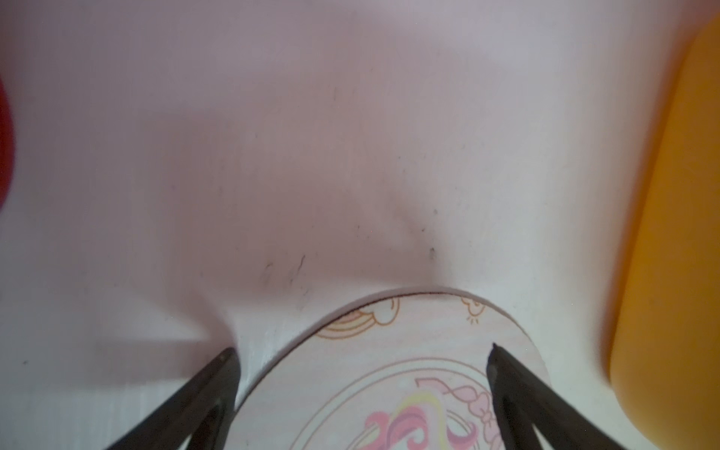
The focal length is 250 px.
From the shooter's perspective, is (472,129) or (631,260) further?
(631,260)

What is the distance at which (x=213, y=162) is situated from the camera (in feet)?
0.286

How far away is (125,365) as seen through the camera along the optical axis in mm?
88

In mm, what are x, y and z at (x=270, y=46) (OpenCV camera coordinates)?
(-31, -57, 87)

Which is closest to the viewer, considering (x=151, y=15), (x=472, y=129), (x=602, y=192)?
(x=151, y=15)

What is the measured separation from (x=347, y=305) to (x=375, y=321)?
0.58 inches

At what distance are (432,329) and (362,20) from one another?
122 mm

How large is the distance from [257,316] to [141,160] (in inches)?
2.49

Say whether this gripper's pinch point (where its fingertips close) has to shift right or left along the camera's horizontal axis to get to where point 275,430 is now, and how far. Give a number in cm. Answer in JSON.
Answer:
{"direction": "left", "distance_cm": 3.4}

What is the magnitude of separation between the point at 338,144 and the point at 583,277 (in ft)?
0.469

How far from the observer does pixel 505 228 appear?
118mm

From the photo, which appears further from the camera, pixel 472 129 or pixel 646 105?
pixel 646 105

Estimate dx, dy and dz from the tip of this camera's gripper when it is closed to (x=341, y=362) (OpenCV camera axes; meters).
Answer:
(-0.008, 0.005, 0.011)

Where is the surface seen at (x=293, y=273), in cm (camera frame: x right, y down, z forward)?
(-2.5, 1.9, 9.8)

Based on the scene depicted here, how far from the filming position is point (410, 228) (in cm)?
10.7

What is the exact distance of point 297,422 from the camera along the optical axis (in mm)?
105

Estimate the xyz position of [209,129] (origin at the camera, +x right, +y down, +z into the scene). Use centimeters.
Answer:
(-5.1, -2.9, 8.6)

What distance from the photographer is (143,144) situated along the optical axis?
8.2cm

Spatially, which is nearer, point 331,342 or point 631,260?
point 331,342

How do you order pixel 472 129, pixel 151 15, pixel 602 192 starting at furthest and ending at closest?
pixel 602 192
pixel 472 129
pixel 151 15

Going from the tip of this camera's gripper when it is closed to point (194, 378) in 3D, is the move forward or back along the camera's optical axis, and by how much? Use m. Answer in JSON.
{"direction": "back", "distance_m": 0.017}

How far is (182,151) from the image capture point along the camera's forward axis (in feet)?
0.277

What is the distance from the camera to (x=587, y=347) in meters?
0.140

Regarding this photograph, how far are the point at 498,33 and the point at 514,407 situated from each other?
134mm

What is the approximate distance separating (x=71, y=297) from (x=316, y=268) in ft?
0.260

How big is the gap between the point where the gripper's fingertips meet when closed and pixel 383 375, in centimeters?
2.4

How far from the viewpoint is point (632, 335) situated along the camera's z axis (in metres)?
0.128
